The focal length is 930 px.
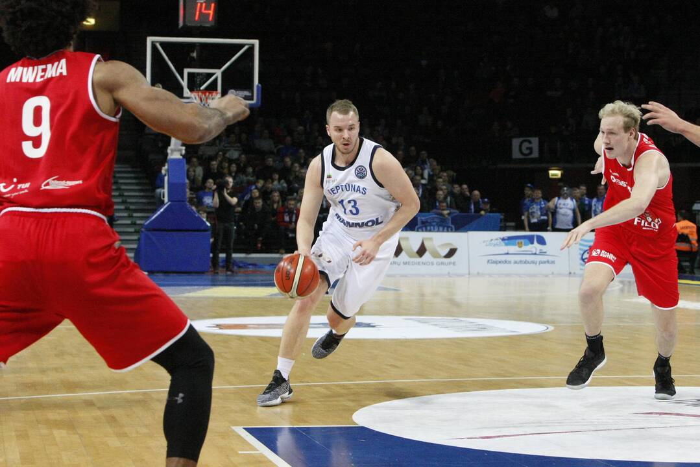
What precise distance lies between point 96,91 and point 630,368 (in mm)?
5726

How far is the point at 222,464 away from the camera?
172 inches

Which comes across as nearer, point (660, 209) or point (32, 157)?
point (32, 157)

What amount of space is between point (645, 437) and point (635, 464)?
619mm

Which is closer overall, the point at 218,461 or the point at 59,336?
the point at 218,461

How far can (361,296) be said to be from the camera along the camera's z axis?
6.36 meters

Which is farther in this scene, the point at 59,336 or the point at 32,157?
the point at 59,336

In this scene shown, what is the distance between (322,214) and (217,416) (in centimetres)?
1519

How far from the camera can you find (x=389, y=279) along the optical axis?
60.5ft

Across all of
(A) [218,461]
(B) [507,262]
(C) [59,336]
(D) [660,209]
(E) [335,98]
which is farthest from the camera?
(E) [335,98]

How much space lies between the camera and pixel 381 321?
11.0 meters

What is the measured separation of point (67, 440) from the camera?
486cm

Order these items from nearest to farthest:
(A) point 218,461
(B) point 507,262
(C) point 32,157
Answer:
(C) point 32,157 < (A) point 218,461 < (B) point 507,262

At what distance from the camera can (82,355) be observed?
26.9 ft

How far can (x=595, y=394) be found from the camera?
6.25 metres

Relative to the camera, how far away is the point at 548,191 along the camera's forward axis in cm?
2869

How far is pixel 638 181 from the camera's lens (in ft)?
18.9

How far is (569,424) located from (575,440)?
1.39 ft

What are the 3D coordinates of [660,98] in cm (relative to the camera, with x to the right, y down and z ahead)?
(965, -418, 2884)

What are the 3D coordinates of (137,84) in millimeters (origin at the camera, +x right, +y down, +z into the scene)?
(-701, -492, 3068)

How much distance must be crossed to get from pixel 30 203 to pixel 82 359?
17.1 ft

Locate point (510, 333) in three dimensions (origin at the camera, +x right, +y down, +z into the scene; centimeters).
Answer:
(172, 108, 999)

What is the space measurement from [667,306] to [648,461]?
1866mm
